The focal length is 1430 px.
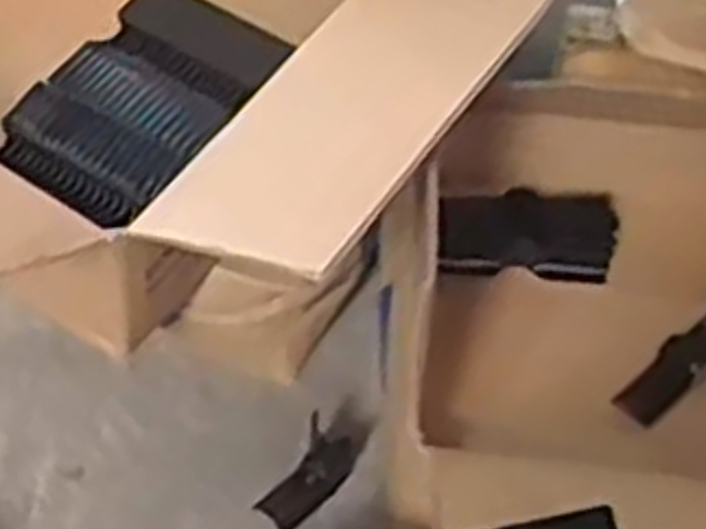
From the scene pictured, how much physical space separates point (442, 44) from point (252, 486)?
0.330m

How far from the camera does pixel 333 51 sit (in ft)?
2.793

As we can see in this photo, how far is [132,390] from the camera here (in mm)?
1029

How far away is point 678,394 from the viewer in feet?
3.305

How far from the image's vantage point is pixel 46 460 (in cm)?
98.7

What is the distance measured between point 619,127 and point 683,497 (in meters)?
0.343

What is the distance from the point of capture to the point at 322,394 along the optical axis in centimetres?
104.7

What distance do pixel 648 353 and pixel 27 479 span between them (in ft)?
1.460

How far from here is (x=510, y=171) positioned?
3.712 feet

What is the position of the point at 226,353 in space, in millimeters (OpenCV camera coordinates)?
(-90, 63, 1008)

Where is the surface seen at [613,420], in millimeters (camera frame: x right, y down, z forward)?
(177, 107, 988)

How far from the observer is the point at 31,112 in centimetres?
100.1

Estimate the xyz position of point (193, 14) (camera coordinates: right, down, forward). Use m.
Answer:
(-0.114, -0.177, 1.023)

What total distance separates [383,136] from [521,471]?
21.1cm

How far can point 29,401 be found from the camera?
40.16 inches

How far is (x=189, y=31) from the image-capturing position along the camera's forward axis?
1012 mm

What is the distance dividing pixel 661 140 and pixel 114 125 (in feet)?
1.320

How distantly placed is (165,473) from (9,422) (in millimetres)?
121
